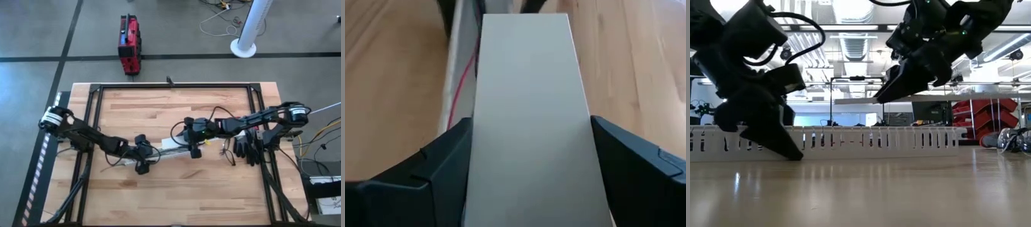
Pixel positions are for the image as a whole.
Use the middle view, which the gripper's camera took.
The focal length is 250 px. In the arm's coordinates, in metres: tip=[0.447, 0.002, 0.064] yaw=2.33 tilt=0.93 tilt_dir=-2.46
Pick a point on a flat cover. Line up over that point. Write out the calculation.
Flat cover: pixel (529, 112)
Where the gripper would land: (541, 132)
Gap right in the image ≈ -0.007 m
Gap up in the image ≈ 0.004 m
Image right, in the arm's axes = (cos(yaw), sin(yaw)) = (cos(2.33), sin(2.33)) = (-0.688, 0.725)
Image up, in the arm's axes = (-sin(yaw), cos(yaw)) = (-0.725, -0.688)
Move = gap right × image right + gap up × image up = -0.007 × (-0.688, 0.725) + 0.004 × (-0.725, -0.688) = (0.002, -0.008) m
Target = tip + move = (0.447, 0.002) + (0.002, -0.008) = (0.449, -0.006) m
Length of the move = √(0.002² + (-0.008)²) = 0.008 m
Lined up before moving (within 0.02 m)? 0.008 < 0.02, so yes
